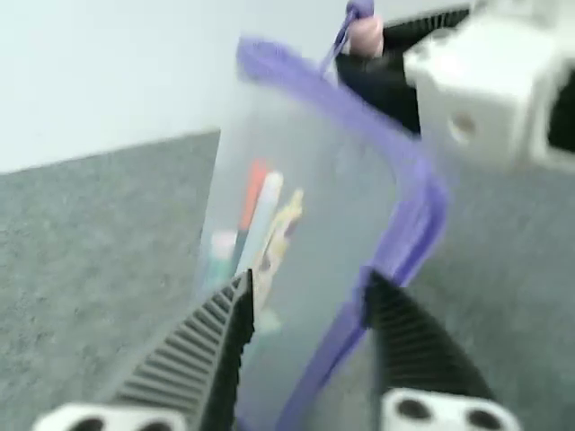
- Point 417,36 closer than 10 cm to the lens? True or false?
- False.
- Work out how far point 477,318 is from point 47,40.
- Roughly 46.3 cm.
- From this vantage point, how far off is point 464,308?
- Roughly 35.6 cm.
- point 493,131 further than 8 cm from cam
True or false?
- True.
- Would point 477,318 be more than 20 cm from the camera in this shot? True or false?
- True.
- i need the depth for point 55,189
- Roughly 41.8 cm.
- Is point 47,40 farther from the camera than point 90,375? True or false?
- True.
